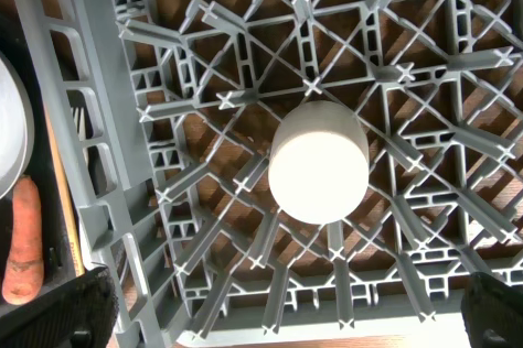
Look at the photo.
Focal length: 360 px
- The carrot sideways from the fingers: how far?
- left: 24.8 centimeters
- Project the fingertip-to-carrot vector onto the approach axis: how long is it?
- approximately 19.1 centimeters
